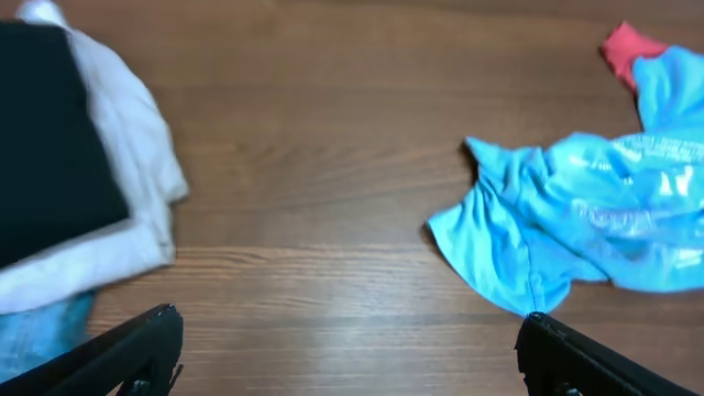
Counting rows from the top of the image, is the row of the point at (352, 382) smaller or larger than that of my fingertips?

Larger.

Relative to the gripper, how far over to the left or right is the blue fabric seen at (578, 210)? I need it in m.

Right by 0.25 m.

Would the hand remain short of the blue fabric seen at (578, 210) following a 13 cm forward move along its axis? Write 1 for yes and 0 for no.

1

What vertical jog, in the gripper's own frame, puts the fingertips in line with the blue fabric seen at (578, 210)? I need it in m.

Down by 0.11 m.

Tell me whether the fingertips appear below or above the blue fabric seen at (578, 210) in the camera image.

Below.

